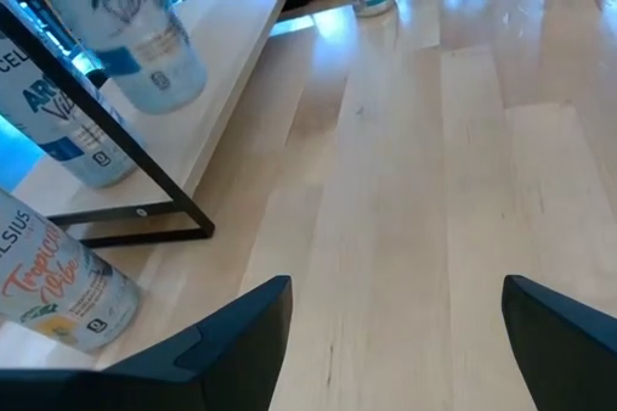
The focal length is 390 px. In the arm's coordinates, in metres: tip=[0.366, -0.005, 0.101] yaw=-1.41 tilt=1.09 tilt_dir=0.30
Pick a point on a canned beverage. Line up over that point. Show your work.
Canned beverage: pixel (39, 280)
Where the gripper would land: (437, 407)
Gap right in the picture ≈ -0.206 m
Gap up in the picture ≈ 0.062 m
Picture right, in the arm's axes = (cos(yaw), sin(yaw)) = (cos(-1.41), sin(-1.41)) = (0.160, -0.987)
Picture up, in the arm's axes = (-sin(yaw), cos(yaw)) = (0.987, 0.160)
Move = gap right × picture right + gap up × picture up = -0.206 × (0.160, -0.987) + 0.062 × (0.987, 0.160) = (0.028, 0.213) m
Target = tip + move = (0.366, -0.005) + (0.028, 0.213) = (0.394, 0.208) m
Length of the move = √(0.028² + 0.213²) = 0.215 m
Already lined up (within 0.02 m)? 0.215 ≥ 0.02, so no
